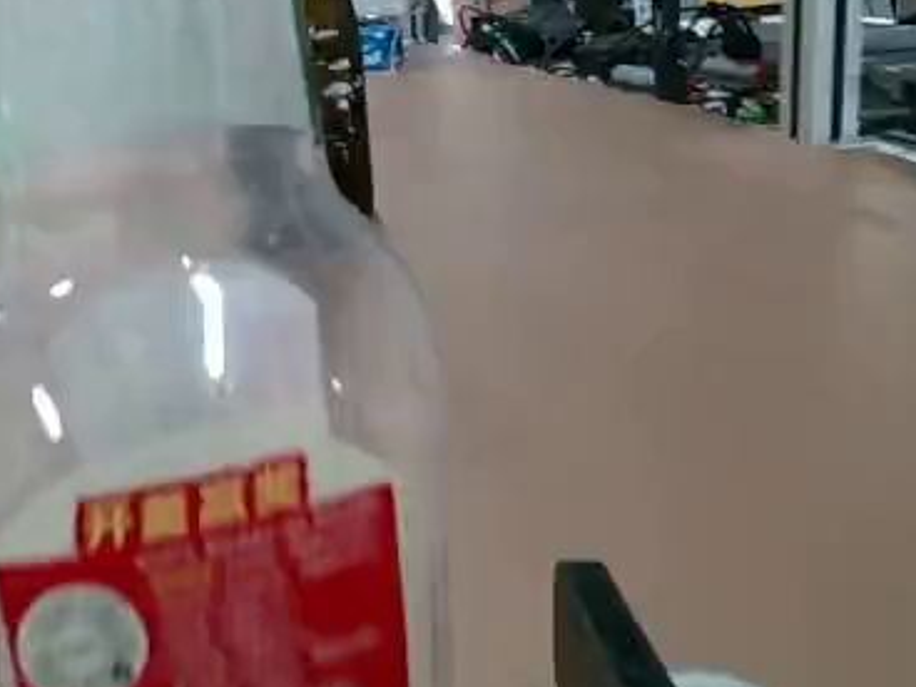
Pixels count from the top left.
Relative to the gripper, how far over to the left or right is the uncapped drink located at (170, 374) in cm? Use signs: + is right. -0.8
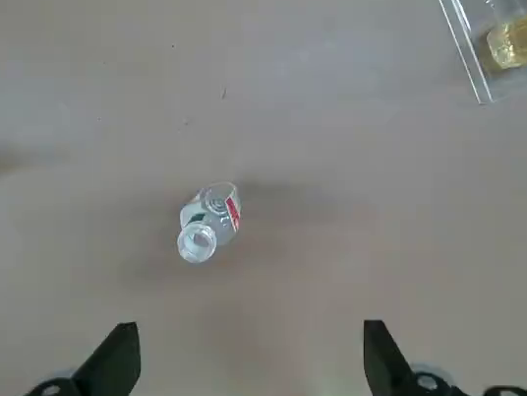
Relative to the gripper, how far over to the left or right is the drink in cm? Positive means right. -7.0
